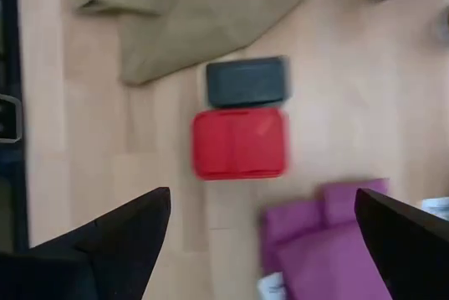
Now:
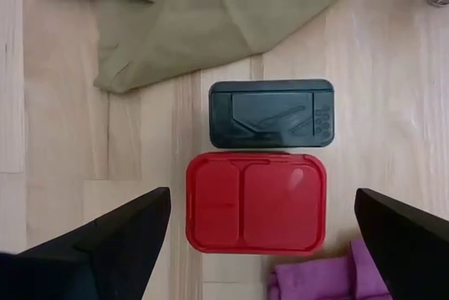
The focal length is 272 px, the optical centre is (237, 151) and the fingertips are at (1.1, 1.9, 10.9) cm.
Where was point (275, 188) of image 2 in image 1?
[252, 130]
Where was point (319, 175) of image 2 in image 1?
[280, 120]
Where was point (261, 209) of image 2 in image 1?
[243, 145]
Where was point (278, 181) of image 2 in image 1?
[253, 125]
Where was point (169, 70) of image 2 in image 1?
[174, 64]
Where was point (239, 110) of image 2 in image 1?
[224, 80]
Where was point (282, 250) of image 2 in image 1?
[260, 174]
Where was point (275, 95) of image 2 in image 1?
[248, 69]
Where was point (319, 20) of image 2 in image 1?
[290, 17]
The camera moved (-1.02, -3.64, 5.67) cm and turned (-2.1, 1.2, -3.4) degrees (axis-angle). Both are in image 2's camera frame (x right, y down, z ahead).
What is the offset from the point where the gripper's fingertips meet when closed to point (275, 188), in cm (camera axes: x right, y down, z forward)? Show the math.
In image 1: (252, 130)
Lens distortion: small
Corrected for the turn = (252, 130) rotated by (2.1, -1.2, 3.4) degrees = (248, 121)
Shift in y = 121 - 188 = -67 px
Pixels from centre = 121 - 151 = -30 px
Depth = (focal length × move down - pixels from centre × move ahead) / shift = (272 × (-3.64) - (-30) × 5.67) / (-67) = (-990.08 - (-170.1)) / (-67) = -819.98 / (-67) = 12.2 cm
Right of the camera = (x - centre x) × depth / focal length = (275 - 237) × 12.2 / 272 = 1.7 cm
Down from the camera = (y - centre y) × depth / focal length = (188 - 151) × 12.2 / 272 = 1.7 cm
Offset = (right, down, depth) - fingertips = (1.7, 1.7, 12.2) - (1.1, 1.9, 10.9) = (0.6, -0.2, 1.3) cm
Is that point where the fingertips would close? maybe
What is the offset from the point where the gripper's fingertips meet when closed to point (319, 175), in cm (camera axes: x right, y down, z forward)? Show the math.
In image 1: (280, 120)
Lens distortion: small
Corrected for the turn = (280, 120) rotated by (2.1, -1.2, 3.4) degrees = (276, 112)
Shift in y = 112 - 175 = -63 px
Pixels from centre = 112 - 151 = -39 px
Depth = (focal length × move down - pixels from centre × move ahead) / shift = (272 × (-3.64) - (-39) × 5.67) / (-63) = (-990.08 - (-221.13)) / (-63) = -768.95 / (-63) = 12.2 cm
Right of the camera = (x - centre x) × depth / focal length = (319 - 237) × 12.2 / 272 = 3.7 cm
Down from the camera = (y - centre y) × depth / focal length = (175 - 151) × 12.2 / 272 = 1.1 cm
Offset = (right, down, depth) - fingertips = (3.7, 1.1, 12.2) - (1.1, 1.9, 10.9) = (2.6, -0.8, 1.3) cm
Is that point where the fingertips would close? maybe
